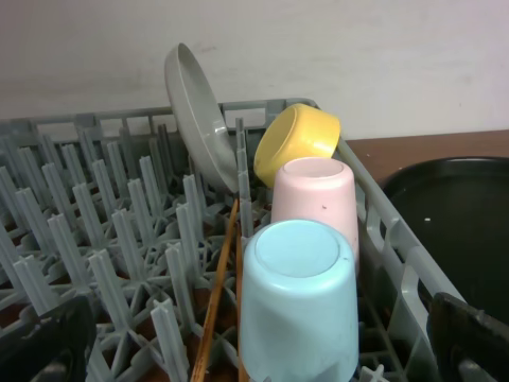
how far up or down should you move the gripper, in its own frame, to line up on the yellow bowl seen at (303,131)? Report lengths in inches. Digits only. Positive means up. -1.2
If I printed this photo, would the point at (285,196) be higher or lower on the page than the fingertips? Higher
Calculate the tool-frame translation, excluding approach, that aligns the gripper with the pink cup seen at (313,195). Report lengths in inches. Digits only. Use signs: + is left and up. (-1.3, -1.3)
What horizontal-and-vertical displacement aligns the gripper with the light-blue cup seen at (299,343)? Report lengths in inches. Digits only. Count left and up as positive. (-0.7, -2.6)
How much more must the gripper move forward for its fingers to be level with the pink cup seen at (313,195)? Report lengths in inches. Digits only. 5.3
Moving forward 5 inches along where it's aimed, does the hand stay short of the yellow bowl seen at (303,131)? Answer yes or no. Yes
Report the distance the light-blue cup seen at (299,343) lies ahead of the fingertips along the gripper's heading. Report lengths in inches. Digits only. 1.8
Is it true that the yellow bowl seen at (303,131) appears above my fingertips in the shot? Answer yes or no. Yes
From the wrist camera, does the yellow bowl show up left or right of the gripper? right
